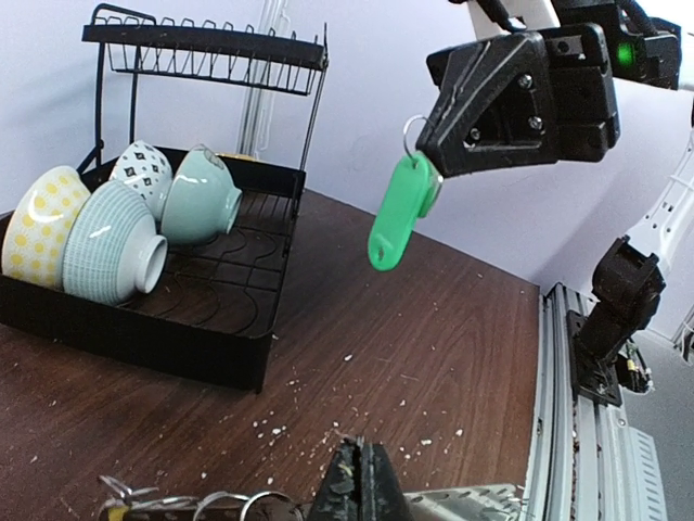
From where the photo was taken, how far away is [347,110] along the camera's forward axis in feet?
2.223

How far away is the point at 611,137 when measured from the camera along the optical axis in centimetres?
14.2

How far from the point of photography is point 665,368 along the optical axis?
42.0 cm

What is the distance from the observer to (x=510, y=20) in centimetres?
14.3

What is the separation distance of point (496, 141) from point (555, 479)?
0.867ft

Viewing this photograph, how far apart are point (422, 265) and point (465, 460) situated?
0.319 meters

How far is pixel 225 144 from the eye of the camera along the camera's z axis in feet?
2.454

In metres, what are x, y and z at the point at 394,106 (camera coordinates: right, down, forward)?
(0.068, -0.306, 0.632)

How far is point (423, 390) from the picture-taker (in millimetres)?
303

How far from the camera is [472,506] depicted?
21.1 cm

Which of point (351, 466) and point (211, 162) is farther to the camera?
point (211, 162)

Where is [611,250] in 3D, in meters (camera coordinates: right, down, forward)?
(0.299, -0.025, 0.359)

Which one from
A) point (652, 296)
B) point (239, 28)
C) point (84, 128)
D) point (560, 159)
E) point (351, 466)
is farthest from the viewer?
point (239, 28)

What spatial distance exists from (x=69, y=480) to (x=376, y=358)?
26.6cm

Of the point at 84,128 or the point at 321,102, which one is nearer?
the point at 84,128

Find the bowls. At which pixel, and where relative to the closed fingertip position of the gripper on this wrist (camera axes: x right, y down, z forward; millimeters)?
[108, 250], offset (-180, -67, 128)

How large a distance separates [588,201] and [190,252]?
0.604 meters

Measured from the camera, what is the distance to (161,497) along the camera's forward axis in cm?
16.4
